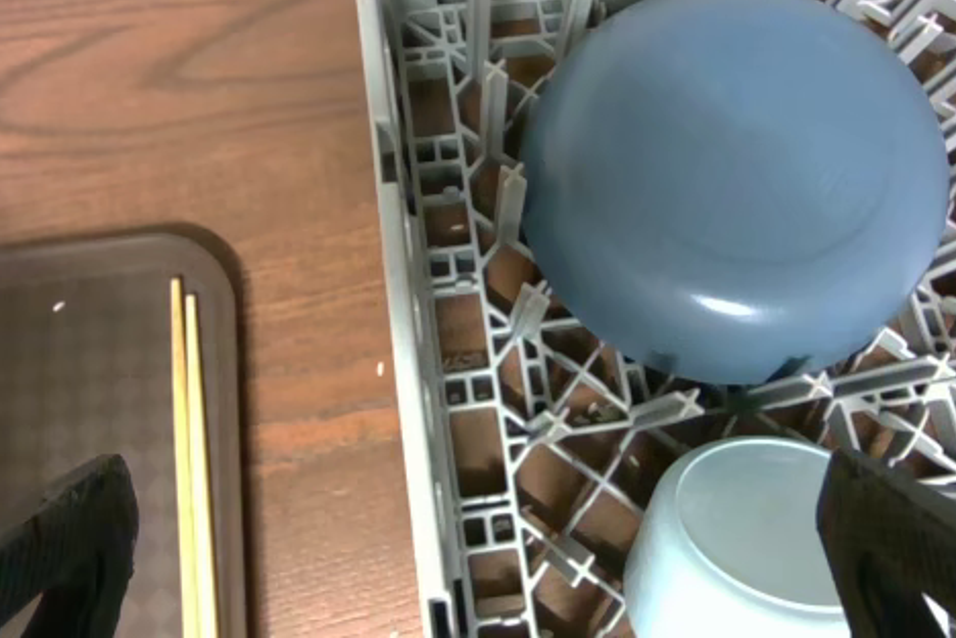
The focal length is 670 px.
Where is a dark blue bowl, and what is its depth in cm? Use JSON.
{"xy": [732, 168], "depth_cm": 27.9}
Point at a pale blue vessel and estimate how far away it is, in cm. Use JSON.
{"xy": [732, 536], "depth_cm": 23.6}
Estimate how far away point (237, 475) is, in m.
0.332
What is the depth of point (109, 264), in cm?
36.3
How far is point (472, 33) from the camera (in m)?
0.368
